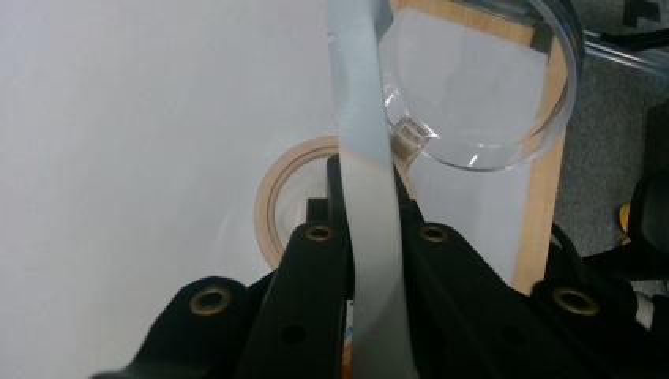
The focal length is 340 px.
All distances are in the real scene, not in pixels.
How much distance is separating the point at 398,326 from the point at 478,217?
0.223 meters

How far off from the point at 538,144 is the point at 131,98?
0.279 metres

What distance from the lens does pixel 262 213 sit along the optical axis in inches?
6.29

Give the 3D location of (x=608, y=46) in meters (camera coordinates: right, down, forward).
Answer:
(0.900, -0.471, 1.116)

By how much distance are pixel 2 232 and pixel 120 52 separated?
15.6 centimetres

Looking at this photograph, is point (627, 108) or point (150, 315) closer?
point (150, 315)

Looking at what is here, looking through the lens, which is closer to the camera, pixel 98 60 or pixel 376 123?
pixel 376 123

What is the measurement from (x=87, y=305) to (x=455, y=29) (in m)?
0.365

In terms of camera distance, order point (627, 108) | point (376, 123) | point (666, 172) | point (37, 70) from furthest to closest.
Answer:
point (627, 108) → point (666, 172) → point (37, 70) → point (376, 123)

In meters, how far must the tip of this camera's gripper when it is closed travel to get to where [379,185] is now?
0.028

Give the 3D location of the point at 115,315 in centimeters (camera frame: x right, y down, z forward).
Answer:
(-14.7, 8.4, 22.9)

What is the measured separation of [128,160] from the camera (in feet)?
0.835

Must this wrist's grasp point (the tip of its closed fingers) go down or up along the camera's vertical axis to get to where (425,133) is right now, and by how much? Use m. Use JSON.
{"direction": "up", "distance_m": 0.028}

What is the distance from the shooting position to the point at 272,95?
278 mm

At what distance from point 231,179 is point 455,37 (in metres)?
0.233

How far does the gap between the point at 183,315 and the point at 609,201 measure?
1.292 metres

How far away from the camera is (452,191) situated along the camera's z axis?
274mm

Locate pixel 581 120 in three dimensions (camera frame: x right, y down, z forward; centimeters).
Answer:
(78.5, -22.0, 107.9)

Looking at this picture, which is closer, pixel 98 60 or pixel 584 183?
pixel 98 60

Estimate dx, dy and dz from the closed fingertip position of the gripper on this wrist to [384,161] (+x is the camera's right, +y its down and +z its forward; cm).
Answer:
(0.3, -0.9, -2.5)

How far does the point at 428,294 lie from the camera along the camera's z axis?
0.065 metres

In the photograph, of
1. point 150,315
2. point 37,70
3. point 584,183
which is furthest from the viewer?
point 584,183

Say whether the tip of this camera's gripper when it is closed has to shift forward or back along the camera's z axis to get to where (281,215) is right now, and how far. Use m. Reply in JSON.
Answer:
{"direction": "forward", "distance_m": 0.054}

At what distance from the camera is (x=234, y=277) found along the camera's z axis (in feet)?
0.793

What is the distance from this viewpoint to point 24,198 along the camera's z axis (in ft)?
0.794

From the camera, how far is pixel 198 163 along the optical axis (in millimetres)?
259

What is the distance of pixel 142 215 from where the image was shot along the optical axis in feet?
0.808
